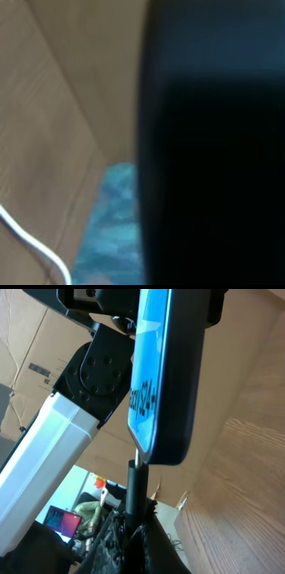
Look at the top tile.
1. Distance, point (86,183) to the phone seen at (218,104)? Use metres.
approximately 0.967 m
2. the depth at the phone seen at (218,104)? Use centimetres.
approximately 4.6 cm
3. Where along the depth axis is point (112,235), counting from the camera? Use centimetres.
approximately 125.0 cm
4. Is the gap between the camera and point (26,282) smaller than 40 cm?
no
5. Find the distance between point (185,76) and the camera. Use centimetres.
approximately 4.6 cm
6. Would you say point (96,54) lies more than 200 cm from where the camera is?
no
